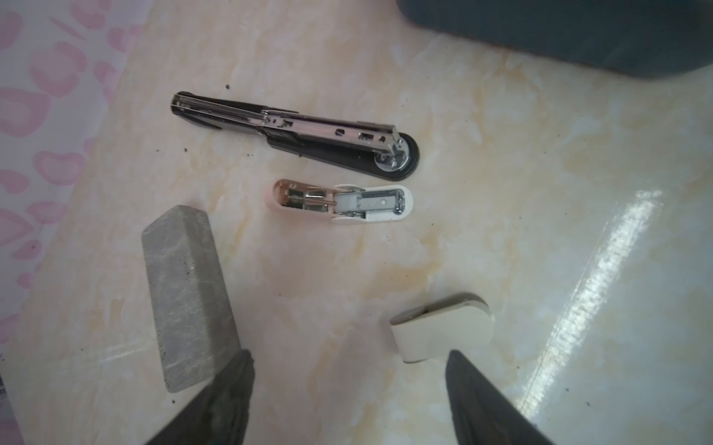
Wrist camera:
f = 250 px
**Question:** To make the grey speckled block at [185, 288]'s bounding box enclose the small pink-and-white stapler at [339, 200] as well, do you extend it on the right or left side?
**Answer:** right

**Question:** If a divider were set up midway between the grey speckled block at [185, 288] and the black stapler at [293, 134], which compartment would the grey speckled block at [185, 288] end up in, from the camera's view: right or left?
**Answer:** left

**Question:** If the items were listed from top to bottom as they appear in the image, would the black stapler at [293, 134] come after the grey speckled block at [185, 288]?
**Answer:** no

